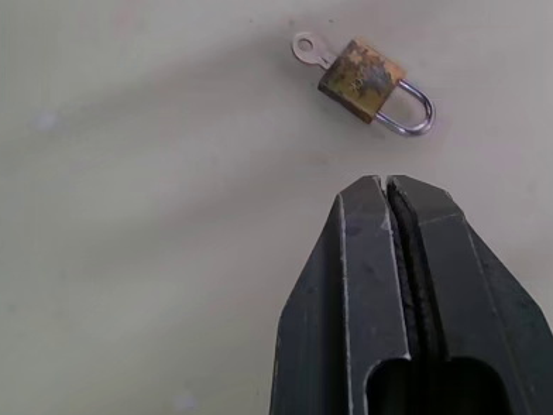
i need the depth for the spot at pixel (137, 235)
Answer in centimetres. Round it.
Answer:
16 cm.
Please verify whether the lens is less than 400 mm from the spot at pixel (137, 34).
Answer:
Yes.
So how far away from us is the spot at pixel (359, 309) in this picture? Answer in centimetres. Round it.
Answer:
6 cm.
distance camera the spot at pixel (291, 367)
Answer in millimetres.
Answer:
61 mm.
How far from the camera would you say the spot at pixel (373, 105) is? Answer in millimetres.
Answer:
177 mm.
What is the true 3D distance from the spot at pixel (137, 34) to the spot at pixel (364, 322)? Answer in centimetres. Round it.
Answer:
15 cm.
